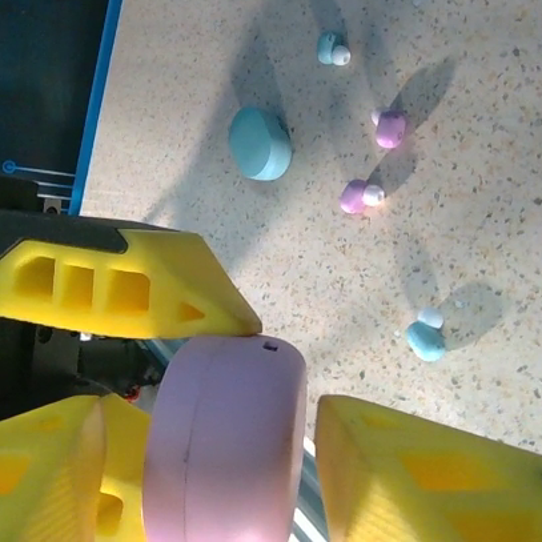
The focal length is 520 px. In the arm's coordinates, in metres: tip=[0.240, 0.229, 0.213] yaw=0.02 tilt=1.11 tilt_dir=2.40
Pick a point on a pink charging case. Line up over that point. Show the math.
Pink charging case: at (224, 436)
Where the gripper would land: (209, 421)
Gap right in the picture ≈ 0.003 m
Gap up in the picture ≈ -0.003 m
Picture right, in the arm's axes = (cos(yaw), sin(yaw)) = (cos(0.02), sin(0.02)) = (1.000, 0.020)
Picture up, in the arm's axes = (-sin(yaw), cos(yaw)) = (-0.020, 1.000)
Move = gap right × picture right + gap up × picture up = 0.003 × (1.000, 0.020) + (-0.003) × (-0.020, 1.000) = (0.003, -0.003) m
Target = tip + move = (0.240, 0.229) + (0.003, -0.003) = (0.243, 0.226) m
Distance to move = √(0.003² + (-0.003)²) = 0.004 m
Lined up before moving (within 0.02 m)? 0.004 < 0.02, so yes
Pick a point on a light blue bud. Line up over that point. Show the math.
Light blue bud: at (333, 48)
Where the gripper would land: (209, 421)
Gap right in the picture ≈ -0.125 m (measured in the arm's xy plane; from this camera angle, the point appears right of the landing spot)
Gap up in the picture ≈ 0.197 m
Picture right, in the arm's axes = (cos(yaw), sin(yaw)) = (cos(0.02), sin(0.02)) = (1.000, 0.020)
Picture up, in the arm's axes = (-sin(yaw), cos(yaw)) = (-0.020, 1.000)
Move = gap right × picture right + gap up × picture up = -0.125 × (1.000, 0.020) + 0.197 × (-0.020, 1.000) = (-0.129, 0.195) m
Target = tip + move = (0.240, 0.229) + (-0.129, 0.195) = (0.111, 0.424) m
Distance to move = √((-0.129)² + 0.195²) = 0.234 m
Lined up before moving (within 0.02 m)? 0.234 ≥ 0.02, so no
